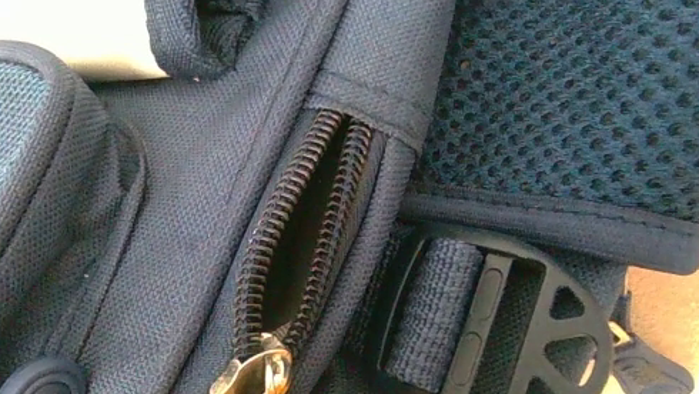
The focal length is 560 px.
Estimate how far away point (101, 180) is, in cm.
10.1
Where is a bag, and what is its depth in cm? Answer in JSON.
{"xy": [298, 257], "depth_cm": 8.6}
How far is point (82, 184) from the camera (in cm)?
9.8
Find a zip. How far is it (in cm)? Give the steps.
Location: (253, 383)
Edges: (243, 261), (326, 293)
Size in the image = sqrt((326 - 243)^2 + (293 - 261)^2) = 89 px
Real size: about 1.4 cm
Depth = focal length * real size / size in the image = 560 * 1.4 / 89 = 8.8 cm
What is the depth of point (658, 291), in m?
0.134
